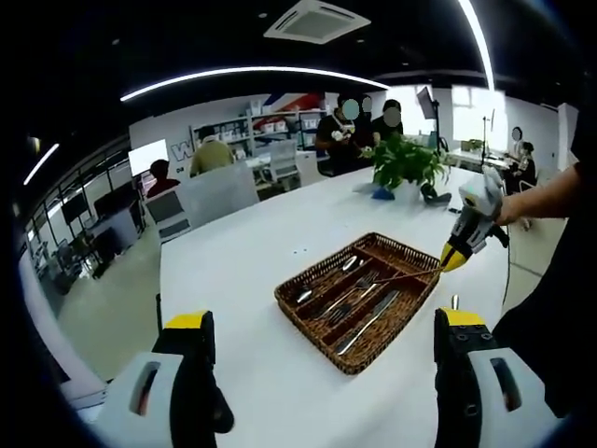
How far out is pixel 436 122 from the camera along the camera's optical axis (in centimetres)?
163.8

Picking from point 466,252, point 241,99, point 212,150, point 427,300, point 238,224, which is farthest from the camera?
point 241,99

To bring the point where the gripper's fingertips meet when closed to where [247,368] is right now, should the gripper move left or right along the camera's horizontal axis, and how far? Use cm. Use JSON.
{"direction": "left", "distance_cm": 12.9}

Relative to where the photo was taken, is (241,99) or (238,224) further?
(241,99)

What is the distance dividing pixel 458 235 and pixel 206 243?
2.845 feet

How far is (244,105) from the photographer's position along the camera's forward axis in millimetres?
4180

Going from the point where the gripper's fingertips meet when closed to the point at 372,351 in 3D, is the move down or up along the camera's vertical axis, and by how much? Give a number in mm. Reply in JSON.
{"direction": "down", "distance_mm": 150}

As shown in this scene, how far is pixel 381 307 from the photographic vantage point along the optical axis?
1.292ft

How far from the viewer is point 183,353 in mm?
61

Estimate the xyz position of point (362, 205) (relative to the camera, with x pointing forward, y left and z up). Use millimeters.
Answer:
(904, -214, 114)

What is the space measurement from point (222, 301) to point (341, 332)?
32.0 cm

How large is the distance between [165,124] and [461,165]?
6.457m

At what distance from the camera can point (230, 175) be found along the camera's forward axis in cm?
105.5

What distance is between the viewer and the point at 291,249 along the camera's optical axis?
25.43 inches

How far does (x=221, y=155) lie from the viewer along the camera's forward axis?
1904 mm

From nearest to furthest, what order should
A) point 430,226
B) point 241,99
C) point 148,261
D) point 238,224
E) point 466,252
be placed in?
point 466,252 → point 430,226 → point 238,224 → point 148,261 → point 241,99

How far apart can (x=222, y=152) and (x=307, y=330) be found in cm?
216.2

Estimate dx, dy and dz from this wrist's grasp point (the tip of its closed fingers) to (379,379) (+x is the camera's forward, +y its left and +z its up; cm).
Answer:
(13.0, -11.0, -20.5)

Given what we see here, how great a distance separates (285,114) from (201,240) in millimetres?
5145

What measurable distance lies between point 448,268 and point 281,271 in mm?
429

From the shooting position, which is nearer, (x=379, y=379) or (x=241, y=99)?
(x=379, y=379)

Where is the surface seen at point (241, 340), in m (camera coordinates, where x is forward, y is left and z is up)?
(0.351, 0.161, -0.234)

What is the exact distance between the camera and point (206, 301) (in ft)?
1.488

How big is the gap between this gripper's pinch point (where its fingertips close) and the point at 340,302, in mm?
323

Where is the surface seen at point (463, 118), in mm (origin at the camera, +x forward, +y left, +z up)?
(3276, -3640, 2784)

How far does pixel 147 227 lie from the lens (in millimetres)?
3338

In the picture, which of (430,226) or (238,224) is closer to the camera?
(430,226)
